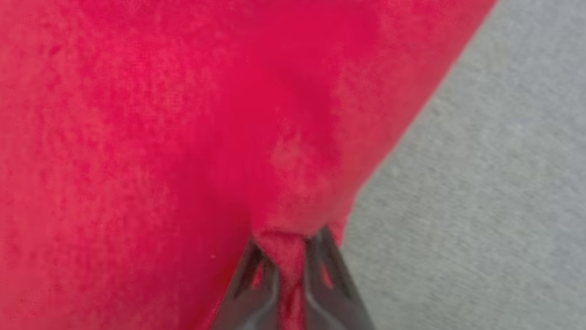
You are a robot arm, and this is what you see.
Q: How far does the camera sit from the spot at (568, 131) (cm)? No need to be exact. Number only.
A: 18
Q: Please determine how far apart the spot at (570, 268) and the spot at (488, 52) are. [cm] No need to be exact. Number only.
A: 10
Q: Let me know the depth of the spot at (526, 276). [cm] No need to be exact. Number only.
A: 17
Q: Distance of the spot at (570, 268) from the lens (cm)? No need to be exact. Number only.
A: 18
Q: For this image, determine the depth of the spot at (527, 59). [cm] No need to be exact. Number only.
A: 18
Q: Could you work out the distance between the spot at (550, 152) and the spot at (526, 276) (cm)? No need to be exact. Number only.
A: 5
